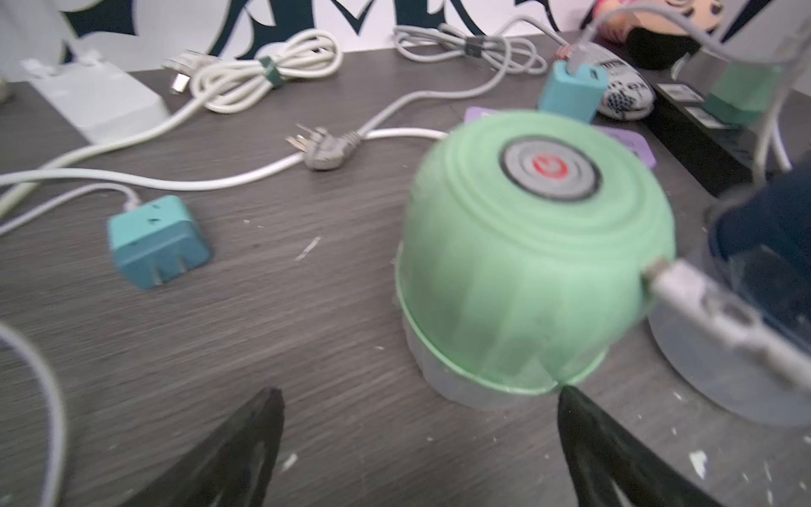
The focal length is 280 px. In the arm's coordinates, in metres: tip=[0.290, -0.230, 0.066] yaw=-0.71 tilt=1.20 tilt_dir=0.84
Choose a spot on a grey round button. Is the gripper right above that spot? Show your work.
Grey round button: pixel (545, 166)
Going straight down, the gripper lands at: (406, 437)
Offset right in the image ≈ 0.035 m
Offset up in the image ≈ 0.044 m
Image right, in the arm's axes = (cos(yaw), sin(yaw)) = (cos(-0.71), sin(-0.71)) = (0.758, -0.652)
Image up, in the arm's axes = (-sin(yaw), cos(yaw)) = (0.652, 0.758)
Move = offset right × image right + offset up × image up = 0.035 × (0.758, -0.652) + 0.044 × (0.652, 0.758) = (0.055, 0.011) m
Target = tip + move = (0.290, -0.230) + (0.055, 0.011) = (0.345, -0.219) m
Length of the move = √(0.055² + 0.011²) = 0.056 m
Lined up (within 0.02 m)? 0.056 ≥ 0.02, so no
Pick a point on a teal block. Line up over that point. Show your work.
Teal block: pixel (572, 94)
Going straight down, the gripper lands at: (406, 437)
Offset right in the image ≈ 0.121 m
Offset up in the image ≈ 0.197 m
Image right, in the arm's axes = (cos(yaw), sin(yaw)) = (cos(-0.71), sin(-0.71)) = (0.758, -0.652)
Image up, in the arm's axes = (-sin(yaw), cos(yaw)) = (0.652, 0.758)
Move = offset right × image right + offset up × image up = 0.121 × (0.758, -0.652) + 0.197 × (0.652, 0.758) = (0.220, 0.070) m
Target = tip + move = (0.290, -0.230) + (0.220, 0.070) = (0.510, -0.160) m
Length of the move = √(0.220² + 0.070²) = 0.231 m
Already lined up (within 0.02 m)? 0.231 ≥ 0.02, so no
